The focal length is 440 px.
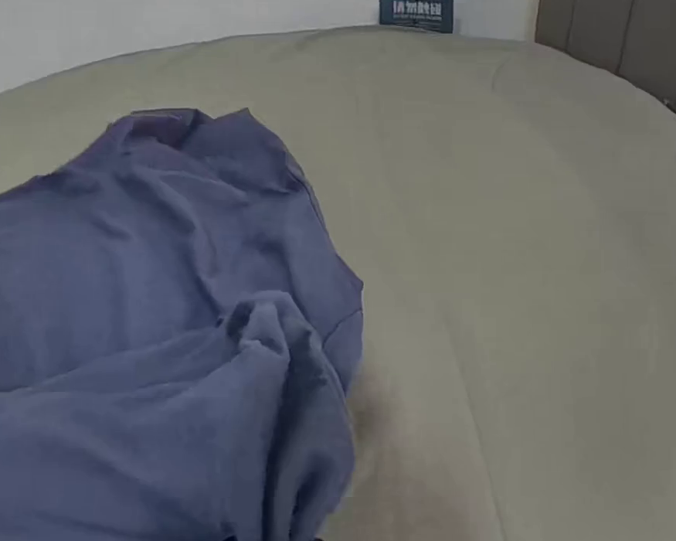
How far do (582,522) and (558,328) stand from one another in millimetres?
112

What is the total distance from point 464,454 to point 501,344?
0.233ft

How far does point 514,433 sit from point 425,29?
0.97 m

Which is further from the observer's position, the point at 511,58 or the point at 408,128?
the point at 511,58

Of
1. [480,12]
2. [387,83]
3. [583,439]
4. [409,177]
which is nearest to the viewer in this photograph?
[583,439]

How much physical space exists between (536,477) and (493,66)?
637 millimetres

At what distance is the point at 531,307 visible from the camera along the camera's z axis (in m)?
0.25

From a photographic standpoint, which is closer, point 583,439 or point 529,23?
point 583,439

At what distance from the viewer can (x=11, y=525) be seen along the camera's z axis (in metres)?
0.12

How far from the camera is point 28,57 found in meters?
0.78

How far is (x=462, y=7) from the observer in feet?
2.98

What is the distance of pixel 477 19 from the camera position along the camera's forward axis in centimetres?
93.2

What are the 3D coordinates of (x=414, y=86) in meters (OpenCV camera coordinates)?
(0.099, -0.233, 0.526)

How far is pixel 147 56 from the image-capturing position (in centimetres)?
75.1

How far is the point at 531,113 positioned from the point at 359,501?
1.546ft

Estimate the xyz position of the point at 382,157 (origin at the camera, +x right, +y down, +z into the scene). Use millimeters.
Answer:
(39, -98, 374)

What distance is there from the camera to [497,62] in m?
0.65

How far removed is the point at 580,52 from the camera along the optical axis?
2.359ft

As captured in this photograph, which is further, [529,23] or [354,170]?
[529,23]

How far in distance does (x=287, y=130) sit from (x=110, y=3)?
71.1cm

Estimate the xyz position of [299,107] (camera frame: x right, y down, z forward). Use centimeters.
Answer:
(-3.8, -17.9, 46.4)

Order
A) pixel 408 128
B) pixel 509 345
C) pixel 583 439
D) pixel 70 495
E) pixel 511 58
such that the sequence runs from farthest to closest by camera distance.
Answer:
pixel 511 58 > pixel 408 128 > pixel 509 345 > pixel 583 439 > pixel 70 495

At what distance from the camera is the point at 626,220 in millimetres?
322
